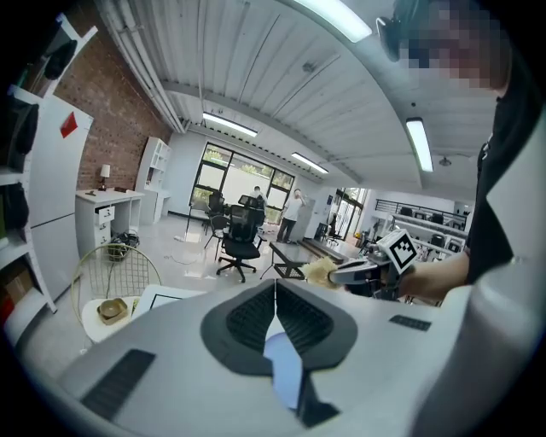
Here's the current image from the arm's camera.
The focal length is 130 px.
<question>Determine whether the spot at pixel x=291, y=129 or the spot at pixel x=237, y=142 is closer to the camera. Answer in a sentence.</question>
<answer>Between the spot at pixel x=237, y=142 and the spot at pixel x=291, y=129, the nearer to the camera turns out to be the spot at pixel x=291, y=129.</answer>
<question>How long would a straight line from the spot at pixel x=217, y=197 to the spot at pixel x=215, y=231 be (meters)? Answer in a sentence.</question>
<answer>The segment joining the spot at pixel x=217, y=197 and the spot at pixel x=215, y=231 has a length of 2.15 meters.</answer>
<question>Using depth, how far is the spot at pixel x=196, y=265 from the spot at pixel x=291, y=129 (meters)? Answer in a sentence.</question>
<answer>The spot at pixel x=291, y=129 lies at a distance from the spot at pixel x=196, y=265 of about 3.16 meters.</answer>
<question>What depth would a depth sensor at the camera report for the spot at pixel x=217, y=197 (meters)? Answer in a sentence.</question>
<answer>In camera coordinates, the spot at pixel x=217, y=197 has a depth of 3.98 meters.</answer>
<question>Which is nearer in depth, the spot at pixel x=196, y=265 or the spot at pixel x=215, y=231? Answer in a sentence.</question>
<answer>In the comparison between the spot at pixel x=196, y=265 and the spot at pixel x=215, y=231, the closer to the camera is the spot at pixel x=196, y=265.</answer>
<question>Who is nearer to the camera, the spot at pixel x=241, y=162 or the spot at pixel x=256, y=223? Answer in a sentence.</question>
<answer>In the comparison between the spot at pixel x=241, y=162 and the spot at pixel x=256, y=223, the closer to the camera is the spot at pixel x=256, y=223.</answer>
